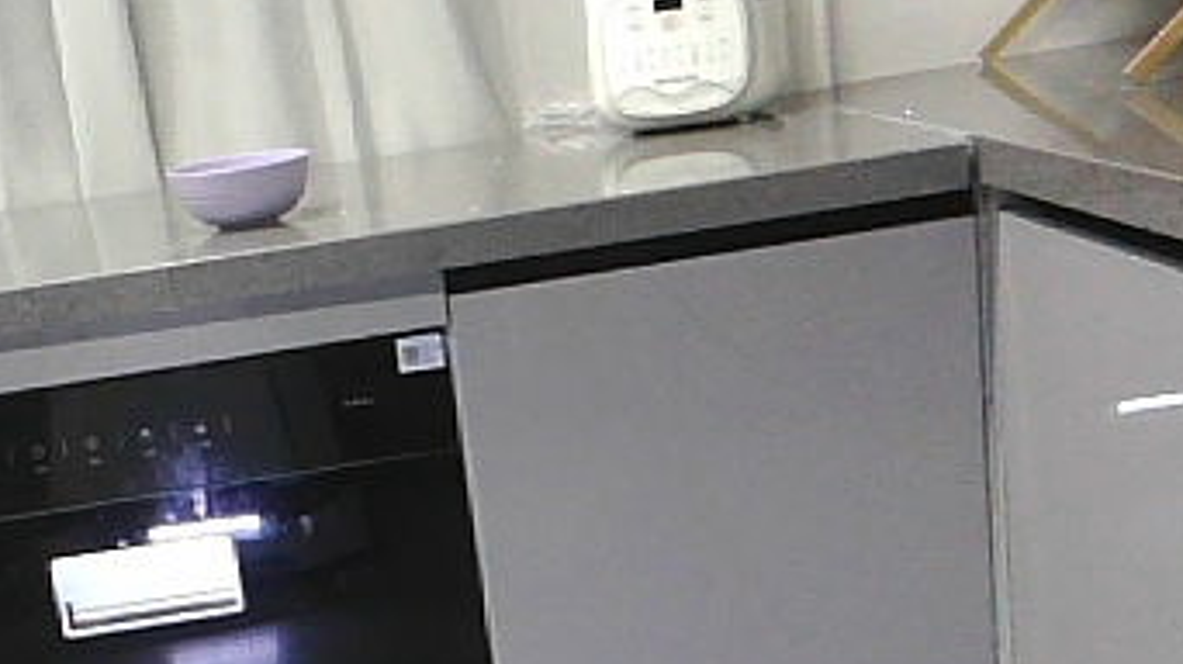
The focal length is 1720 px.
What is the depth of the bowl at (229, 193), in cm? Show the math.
True size ≈ 11.3 cm
Opposite edges: (179, 199), (306, 184)
Apparent size = √((306 - 179)² + (199 - 184)²) = 128 px
Distance from the camera = focal length · true size / apparent size = 1720 · 11.3 / 128 = 151.8 cm
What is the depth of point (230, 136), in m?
2.015
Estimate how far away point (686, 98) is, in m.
1.762
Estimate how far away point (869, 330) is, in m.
1.480
